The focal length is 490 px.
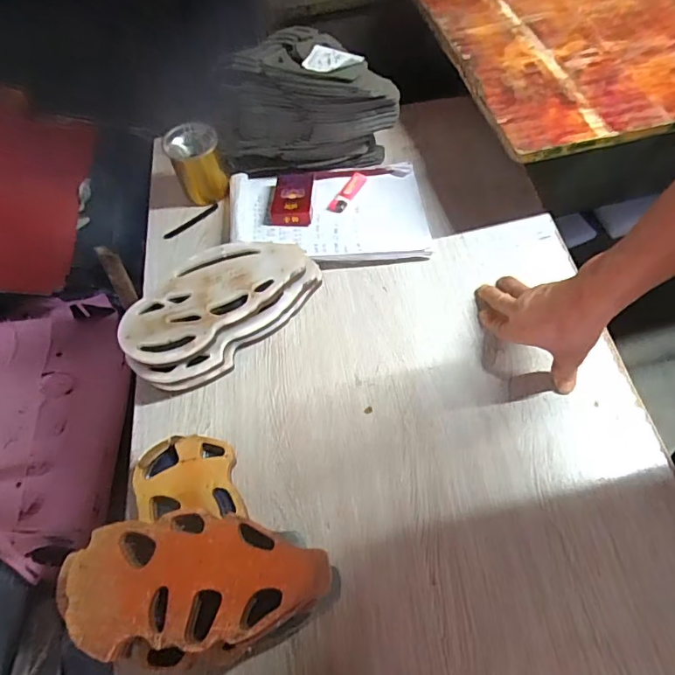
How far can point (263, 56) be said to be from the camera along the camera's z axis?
0.675m

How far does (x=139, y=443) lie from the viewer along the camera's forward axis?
562mm

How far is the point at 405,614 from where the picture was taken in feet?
1.532

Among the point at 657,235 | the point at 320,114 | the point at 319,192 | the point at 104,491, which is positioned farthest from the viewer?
the point at 104,491

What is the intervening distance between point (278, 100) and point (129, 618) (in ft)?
2.026

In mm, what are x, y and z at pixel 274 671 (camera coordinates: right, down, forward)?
(-57, 302, 445)

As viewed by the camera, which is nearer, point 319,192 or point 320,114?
point 320,114

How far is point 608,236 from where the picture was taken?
1625mm

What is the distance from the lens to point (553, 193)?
145.5 cm

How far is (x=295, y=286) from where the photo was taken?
1.968 ft

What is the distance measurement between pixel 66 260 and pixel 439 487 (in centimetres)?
140.6

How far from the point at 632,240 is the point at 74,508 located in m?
1.215

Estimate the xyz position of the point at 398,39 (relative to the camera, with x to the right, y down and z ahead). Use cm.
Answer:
(10.5, -51.4, 85.0)

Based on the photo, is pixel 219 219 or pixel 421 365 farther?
pixel 219 219

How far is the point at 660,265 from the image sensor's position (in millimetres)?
419

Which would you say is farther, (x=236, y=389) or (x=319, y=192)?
(x=319, y=192)

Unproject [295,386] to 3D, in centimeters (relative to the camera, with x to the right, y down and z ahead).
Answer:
(-5.0, 5.8, 58.7)

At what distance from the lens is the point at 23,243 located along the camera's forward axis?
143.3 centimetres

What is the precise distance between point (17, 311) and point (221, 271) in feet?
3.310

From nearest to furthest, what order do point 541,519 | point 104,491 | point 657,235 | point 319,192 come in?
point 657,235
point 541,519
point 319,192
point 104,491

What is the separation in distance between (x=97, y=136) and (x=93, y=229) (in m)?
0.377

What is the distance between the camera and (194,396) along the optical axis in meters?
0.589

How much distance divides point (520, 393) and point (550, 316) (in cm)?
10.4
